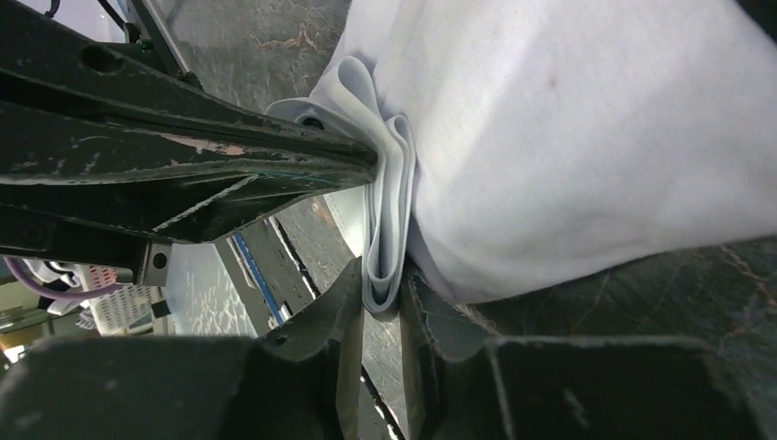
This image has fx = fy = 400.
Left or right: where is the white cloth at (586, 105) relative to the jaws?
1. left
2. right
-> 2
